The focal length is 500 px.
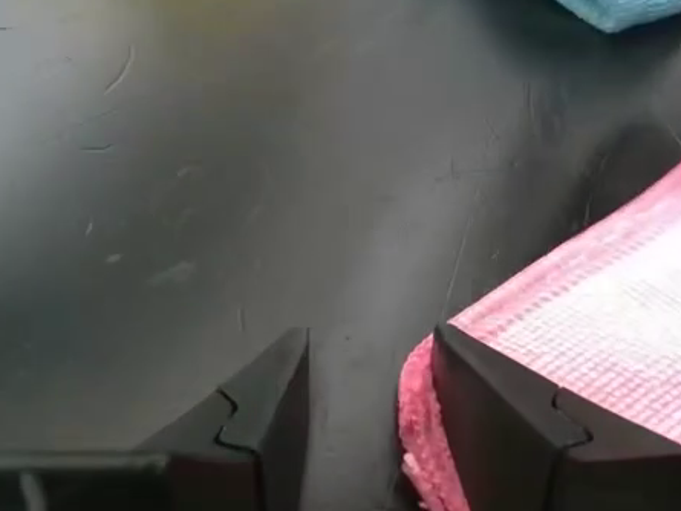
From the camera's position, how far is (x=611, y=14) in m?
0.173

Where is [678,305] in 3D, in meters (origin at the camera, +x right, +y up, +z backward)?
(0.077, -0.011, -0.114)

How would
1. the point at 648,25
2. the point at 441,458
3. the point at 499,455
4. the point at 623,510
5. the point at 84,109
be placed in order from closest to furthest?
1. the point at 623,510
2. the point at 499,455
3. the point at 441,458
4. the point at 84,109
5. the point at 648,25

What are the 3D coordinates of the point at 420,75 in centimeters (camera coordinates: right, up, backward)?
(2.5, 5.8, -16.0)

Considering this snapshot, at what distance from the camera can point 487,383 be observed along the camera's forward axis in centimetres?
7.8

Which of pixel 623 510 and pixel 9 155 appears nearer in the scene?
pixel 623 510

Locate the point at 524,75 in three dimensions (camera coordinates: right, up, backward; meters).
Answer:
(0.059, 0.058, -0.162)

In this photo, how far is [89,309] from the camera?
0.112 metres

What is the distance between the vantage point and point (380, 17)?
0.177m

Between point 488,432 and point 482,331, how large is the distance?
1.36 inches

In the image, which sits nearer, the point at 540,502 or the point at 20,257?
the point at 540,502

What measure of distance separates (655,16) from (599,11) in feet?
0.066

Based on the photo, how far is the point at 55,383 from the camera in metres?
0.103

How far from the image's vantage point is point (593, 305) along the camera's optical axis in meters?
0.114

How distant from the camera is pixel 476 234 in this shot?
127mm

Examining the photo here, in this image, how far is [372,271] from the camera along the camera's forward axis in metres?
0.120

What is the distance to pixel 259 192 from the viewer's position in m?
0.133

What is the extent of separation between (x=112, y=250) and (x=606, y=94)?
0.504ft

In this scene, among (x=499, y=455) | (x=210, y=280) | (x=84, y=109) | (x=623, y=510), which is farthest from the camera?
(x=84, y=109)

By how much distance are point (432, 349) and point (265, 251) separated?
0.046 meters

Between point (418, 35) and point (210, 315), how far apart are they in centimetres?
12.2

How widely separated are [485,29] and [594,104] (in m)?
0.047

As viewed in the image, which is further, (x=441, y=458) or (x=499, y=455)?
(x=441, y=458)
